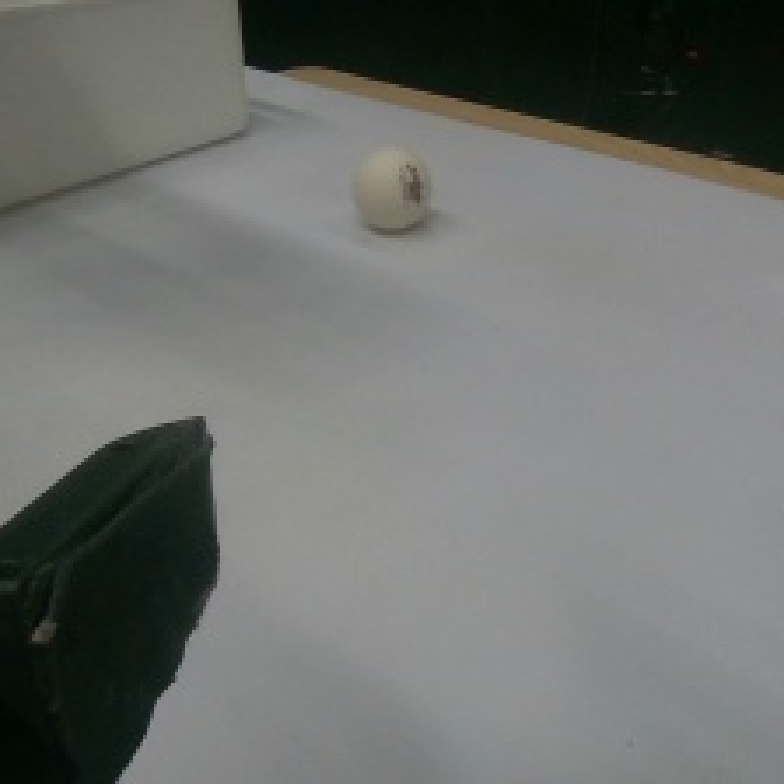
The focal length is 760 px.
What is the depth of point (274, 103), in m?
0.556
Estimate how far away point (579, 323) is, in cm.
32.0
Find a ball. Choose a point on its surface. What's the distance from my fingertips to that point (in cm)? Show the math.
Where the fingertips would meet: at (517, 477), depth ≈ 11.2 cm
Ball: at (393, 183), depth ≈ 36.6 cm
Ahead = object depth - fingertip depth = 36.6 - 11.2 = 25.4 cm
Right of the fingertips ≈ -3.9 cm
Down from the fingertips ≈ -12.3 cm
Straight-line distance = √(ahead² + right² + down²) = √(25.4² + (-3.9)² + (-12.3)²) = 28.5 cm
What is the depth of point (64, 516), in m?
0.072
